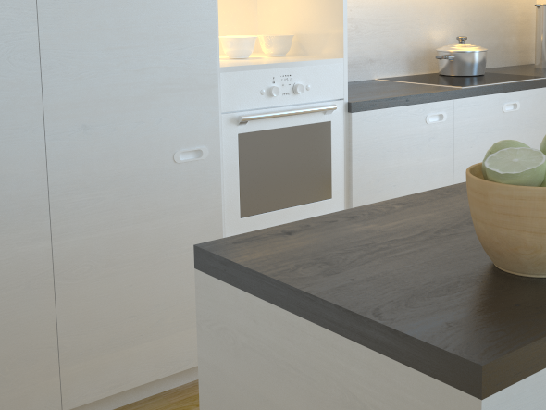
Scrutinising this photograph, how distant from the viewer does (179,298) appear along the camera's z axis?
2.83 m

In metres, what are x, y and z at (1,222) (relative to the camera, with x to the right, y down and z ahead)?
(-0.77, 0.05, 2.41)

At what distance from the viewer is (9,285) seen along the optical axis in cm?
246

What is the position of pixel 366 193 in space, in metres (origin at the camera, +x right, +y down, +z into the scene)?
(0.37, -0.04, 3.26)

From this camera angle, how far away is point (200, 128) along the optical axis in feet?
9.00

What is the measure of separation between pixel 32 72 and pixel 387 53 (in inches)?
82.0

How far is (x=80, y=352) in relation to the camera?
8.67ft

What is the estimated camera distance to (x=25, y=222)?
245 centimetres

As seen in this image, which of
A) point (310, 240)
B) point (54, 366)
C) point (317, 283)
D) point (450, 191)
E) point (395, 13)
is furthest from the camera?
point (395, 13)

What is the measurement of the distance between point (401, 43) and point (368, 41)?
22cm

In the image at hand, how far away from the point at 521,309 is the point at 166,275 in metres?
1.85

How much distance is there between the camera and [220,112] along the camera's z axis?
2.80 meters

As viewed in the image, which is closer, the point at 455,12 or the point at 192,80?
the point at 192,80

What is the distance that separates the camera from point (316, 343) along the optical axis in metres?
1.14

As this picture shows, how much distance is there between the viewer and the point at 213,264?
133cm

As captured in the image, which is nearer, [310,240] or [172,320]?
[310,240]

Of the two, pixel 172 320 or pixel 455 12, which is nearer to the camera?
pixel 172 320

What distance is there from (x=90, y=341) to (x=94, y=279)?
197 millimetres

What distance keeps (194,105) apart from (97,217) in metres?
0.47

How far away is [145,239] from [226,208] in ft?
1.07

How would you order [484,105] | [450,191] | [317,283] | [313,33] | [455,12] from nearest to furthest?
[317,283]
[450,191]
[313,33]
[484,105]
[455,12]

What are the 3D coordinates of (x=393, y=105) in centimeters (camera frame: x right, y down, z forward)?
(49, -40, 326)

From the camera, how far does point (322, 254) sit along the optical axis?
4.27 feet
